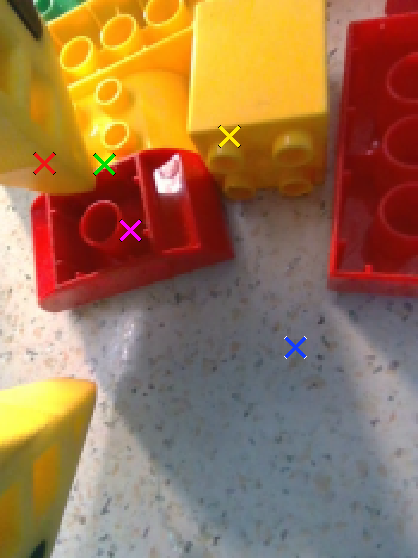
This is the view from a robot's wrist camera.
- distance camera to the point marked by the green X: 101 millimetres
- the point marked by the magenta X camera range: 92 millimetres
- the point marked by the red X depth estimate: 71 millimetres
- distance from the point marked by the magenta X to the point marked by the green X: 25 millimetres
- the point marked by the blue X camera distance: 93 millimetres
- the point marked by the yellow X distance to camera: 79 millimetres
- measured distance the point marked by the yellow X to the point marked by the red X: 41 millimetres
